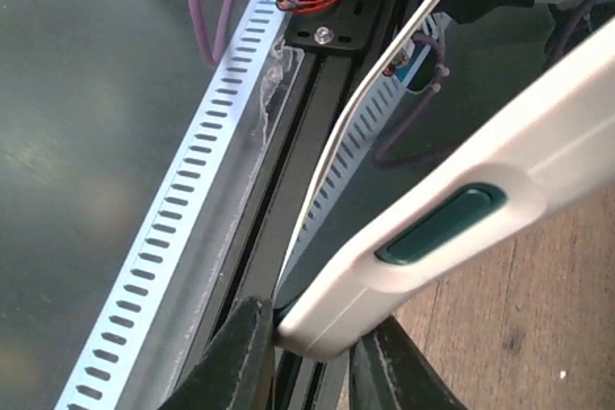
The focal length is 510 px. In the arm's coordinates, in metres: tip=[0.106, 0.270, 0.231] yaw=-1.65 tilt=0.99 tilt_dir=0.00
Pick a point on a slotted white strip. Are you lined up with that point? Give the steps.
Slotted white strip: at (95, 384)
Going straight down, the gripper lands at: (313, 329)
Offset right in the image ~ -0.164 m
Offset up in the image ~ 0.016 m (as if seen from straight overhead; perspective puts the point's pixel below the landing spot)
Image right, in the arm's axes = (cos(yaw), sin(yaw)) = (cos(-1.65), sin(-1.65)) = (-0.079, -0.997)
Image up, in the arm's axes = (-sin(yaw), cos(yaw)) = (0.997, -0.079)
Move = offset right * image right + offset up * image up = -0.164 * (-0.079, -0.997) + 0.016 * (0.997, -0.079) = (0.029, 0.162) m
New position = tip + move = (0.106, 0.270) + (0.029, 0.162) = (0.135, 0.432) m
Length of the move = sqrt(0.029**2 + 0.162**2) = 0.165 m
Lined up (within 0.02 m)? 0.165 >= 0.02, so no
